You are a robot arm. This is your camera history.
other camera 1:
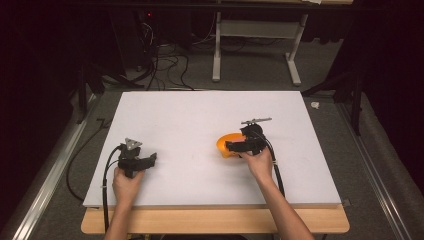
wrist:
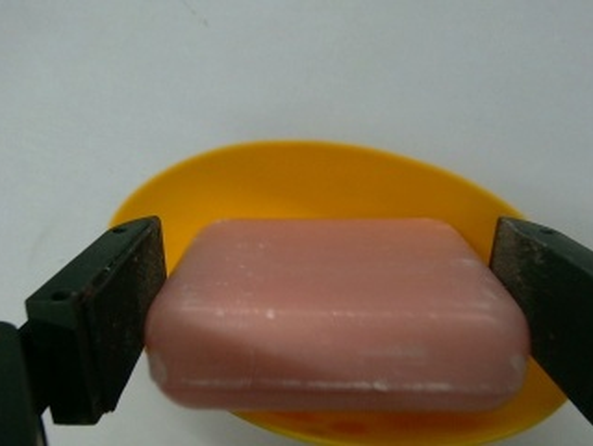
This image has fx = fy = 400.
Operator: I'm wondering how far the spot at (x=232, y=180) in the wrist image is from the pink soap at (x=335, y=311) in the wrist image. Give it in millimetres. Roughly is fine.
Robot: 63 millimetres.
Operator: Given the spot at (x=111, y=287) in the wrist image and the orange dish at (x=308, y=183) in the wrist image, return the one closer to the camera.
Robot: The spot at (x=111, y=287) in the wrist image.
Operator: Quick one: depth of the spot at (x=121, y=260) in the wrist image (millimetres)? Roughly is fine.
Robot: 76 millimetres.
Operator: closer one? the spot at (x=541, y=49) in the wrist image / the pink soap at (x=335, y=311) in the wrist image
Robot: The pink soap at (x=335, y=311) in the wrist image.
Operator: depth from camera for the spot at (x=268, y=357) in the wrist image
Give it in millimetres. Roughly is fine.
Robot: 66 millimetres.
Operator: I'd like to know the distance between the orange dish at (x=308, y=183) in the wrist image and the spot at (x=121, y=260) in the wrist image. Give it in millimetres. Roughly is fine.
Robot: 62 millimetres.
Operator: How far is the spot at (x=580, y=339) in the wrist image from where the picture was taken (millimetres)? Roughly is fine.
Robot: 70 millimetres.
